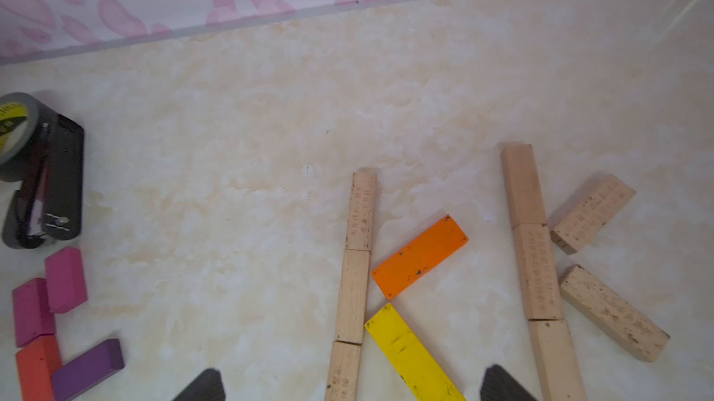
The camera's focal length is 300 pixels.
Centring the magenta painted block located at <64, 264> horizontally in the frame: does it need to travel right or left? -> right
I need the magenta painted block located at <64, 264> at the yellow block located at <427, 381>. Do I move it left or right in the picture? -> right
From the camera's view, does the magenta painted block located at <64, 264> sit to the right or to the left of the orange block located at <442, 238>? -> left
